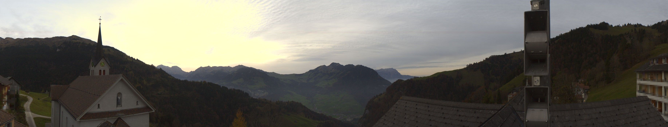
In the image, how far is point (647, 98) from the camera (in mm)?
7381

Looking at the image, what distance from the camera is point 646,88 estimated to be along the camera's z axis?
37.0 metres

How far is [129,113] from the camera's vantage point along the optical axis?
134 ft

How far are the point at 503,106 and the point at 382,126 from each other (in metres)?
3.54

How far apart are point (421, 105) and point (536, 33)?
595cm

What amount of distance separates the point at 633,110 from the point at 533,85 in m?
6.64

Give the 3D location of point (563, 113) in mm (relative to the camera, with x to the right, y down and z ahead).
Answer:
(4819, 1052, 6265)

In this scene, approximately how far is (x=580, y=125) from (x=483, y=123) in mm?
2086

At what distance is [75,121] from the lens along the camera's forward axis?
125 feet

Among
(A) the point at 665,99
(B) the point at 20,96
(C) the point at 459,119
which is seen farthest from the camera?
(B) the point at 20,96

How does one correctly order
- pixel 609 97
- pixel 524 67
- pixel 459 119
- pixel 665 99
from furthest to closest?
1. pixel 609 97
2. pixel 665 99
3. pixel 459 119
4. pixel 524 67

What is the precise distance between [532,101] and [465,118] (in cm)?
407

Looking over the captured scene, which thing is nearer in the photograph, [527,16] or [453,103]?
[527,16]

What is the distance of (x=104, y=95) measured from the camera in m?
38.9

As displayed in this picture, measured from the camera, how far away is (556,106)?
20.8 feet

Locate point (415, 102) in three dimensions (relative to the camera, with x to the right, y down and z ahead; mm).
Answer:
(2386, 1082, 9070)

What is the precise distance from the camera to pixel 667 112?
31.8 m

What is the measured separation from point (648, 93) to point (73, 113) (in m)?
64.6

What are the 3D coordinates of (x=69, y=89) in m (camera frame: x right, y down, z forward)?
(-33.57, 3.41, 50.56)

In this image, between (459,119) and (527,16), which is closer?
(527,16)

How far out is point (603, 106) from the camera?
676 cm

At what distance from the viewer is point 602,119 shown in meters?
6.42

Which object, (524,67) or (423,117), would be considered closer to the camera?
(524,67)
